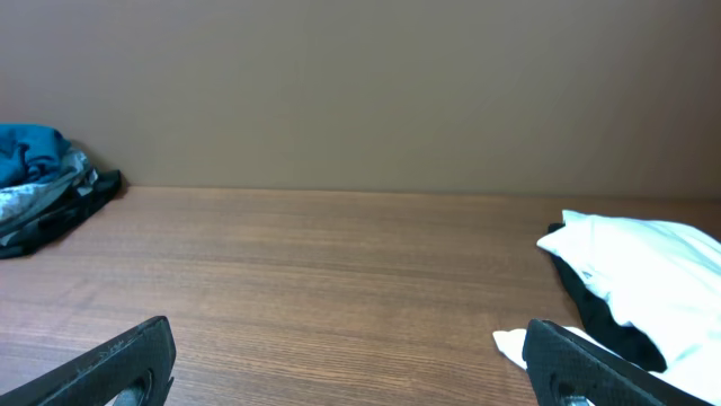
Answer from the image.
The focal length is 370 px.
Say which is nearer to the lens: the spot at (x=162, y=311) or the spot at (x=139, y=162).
The spot at (x=162, y=311) sits closer.
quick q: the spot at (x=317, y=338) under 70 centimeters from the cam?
Yes
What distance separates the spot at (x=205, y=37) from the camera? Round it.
Estimated at 57 centimeters.
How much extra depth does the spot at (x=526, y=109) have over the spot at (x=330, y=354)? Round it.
Around 22 centimeters deeper.
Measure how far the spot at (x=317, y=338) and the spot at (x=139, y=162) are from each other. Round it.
About 56 centimeters.
